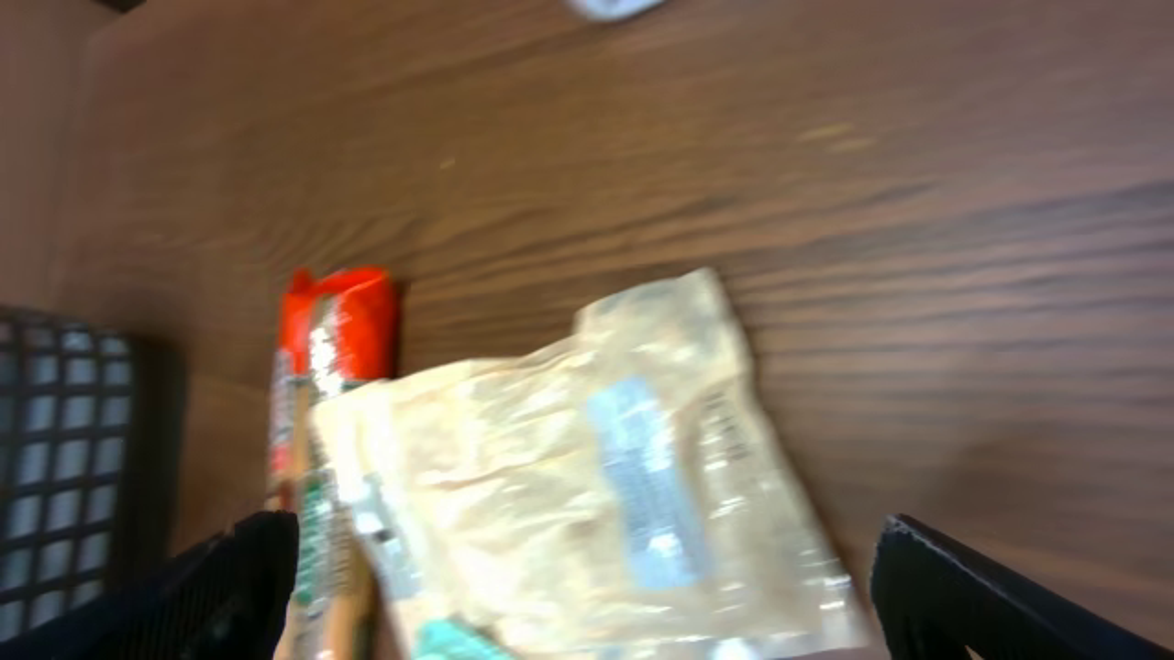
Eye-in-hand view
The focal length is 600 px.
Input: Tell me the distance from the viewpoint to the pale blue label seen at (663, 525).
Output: Estimated at 22.1 centimetres.
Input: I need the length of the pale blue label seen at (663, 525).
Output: Estimated 8.0 centimetres.
